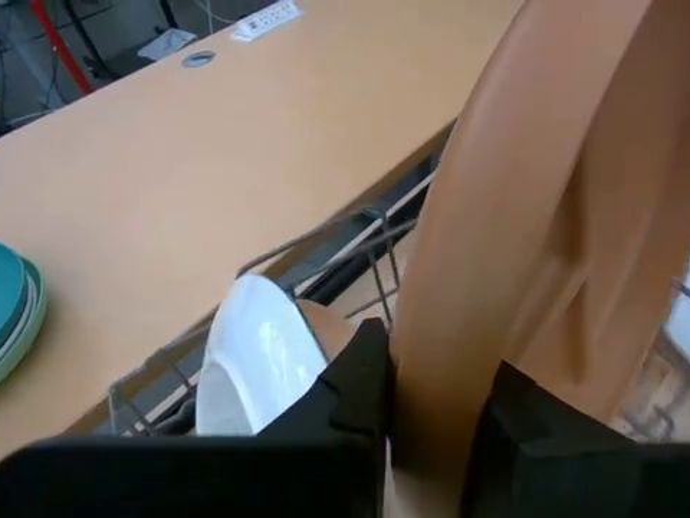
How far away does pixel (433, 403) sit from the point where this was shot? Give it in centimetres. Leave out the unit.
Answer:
7.6
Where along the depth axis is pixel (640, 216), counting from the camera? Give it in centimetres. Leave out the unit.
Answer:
18.3
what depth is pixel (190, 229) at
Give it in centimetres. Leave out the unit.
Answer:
59.8
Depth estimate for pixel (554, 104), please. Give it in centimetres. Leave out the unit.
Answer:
6.6
